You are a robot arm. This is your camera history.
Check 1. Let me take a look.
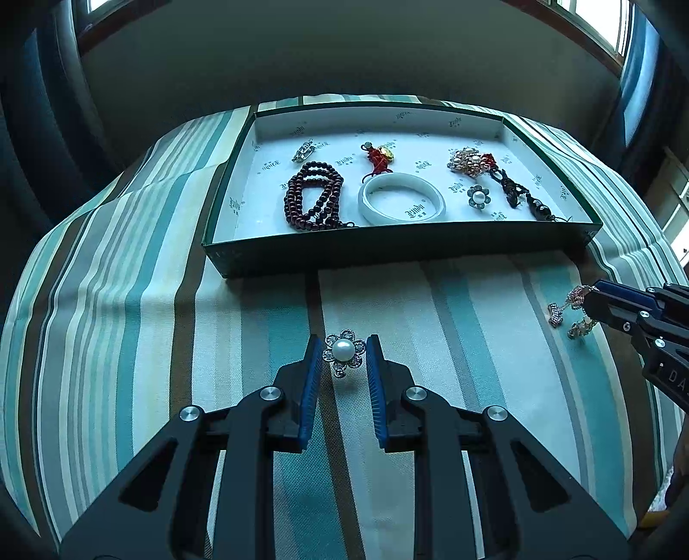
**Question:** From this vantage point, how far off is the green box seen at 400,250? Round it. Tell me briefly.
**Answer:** 16cm, roughly.

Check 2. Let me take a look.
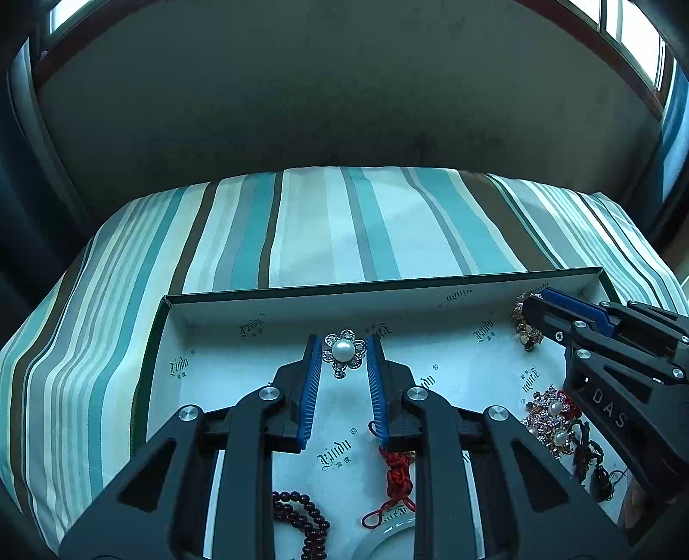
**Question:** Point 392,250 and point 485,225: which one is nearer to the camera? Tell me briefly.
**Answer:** That's point 392,250.

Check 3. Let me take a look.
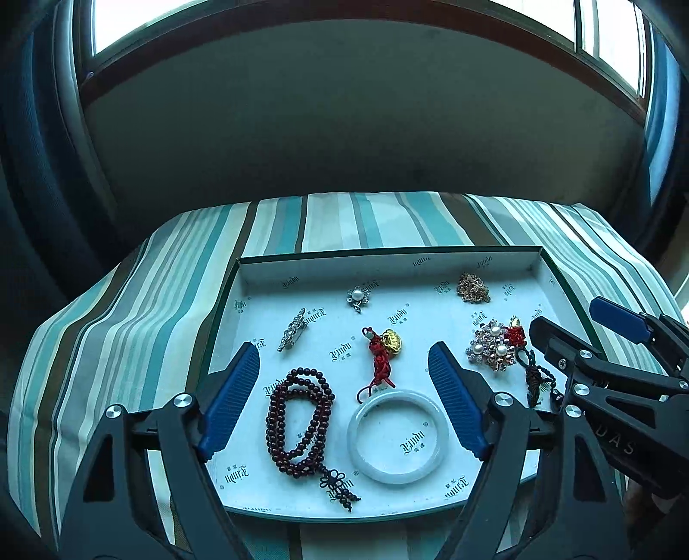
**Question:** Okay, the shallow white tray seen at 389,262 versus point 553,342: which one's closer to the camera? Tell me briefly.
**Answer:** Point 553,342 is in front.

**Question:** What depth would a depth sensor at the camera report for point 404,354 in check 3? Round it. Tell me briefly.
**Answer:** Depth: 21cm.

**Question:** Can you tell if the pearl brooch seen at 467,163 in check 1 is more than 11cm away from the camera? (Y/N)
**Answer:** Y

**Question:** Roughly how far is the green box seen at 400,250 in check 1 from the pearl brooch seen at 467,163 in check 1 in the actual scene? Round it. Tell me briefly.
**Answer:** Around 15cm.

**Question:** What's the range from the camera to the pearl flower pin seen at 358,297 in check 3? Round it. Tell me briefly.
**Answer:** Around 24cm.

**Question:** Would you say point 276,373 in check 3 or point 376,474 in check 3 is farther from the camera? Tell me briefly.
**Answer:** Point 276,373 in check 3 is more distant.

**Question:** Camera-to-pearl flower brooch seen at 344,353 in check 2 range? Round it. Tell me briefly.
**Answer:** Approximately 12cm.

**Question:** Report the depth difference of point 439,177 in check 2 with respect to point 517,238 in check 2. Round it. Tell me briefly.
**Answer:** It's 6cm deeper.

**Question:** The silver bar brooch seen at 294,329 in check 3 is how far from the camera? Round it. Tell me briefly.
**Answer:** Looks like 22cm.

